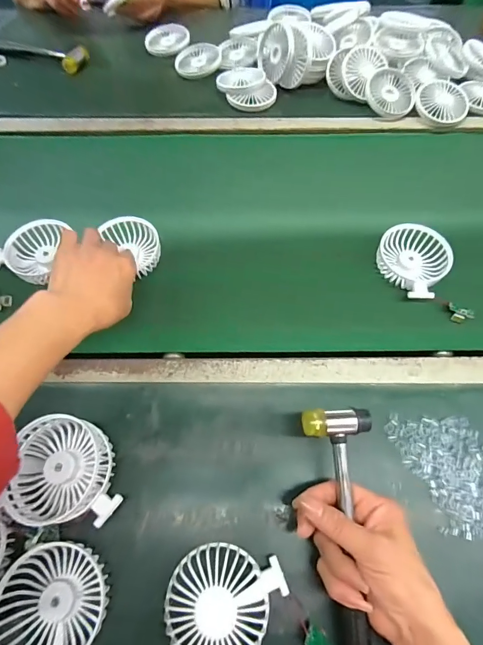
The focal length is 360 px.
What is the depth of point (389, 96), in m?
0.594
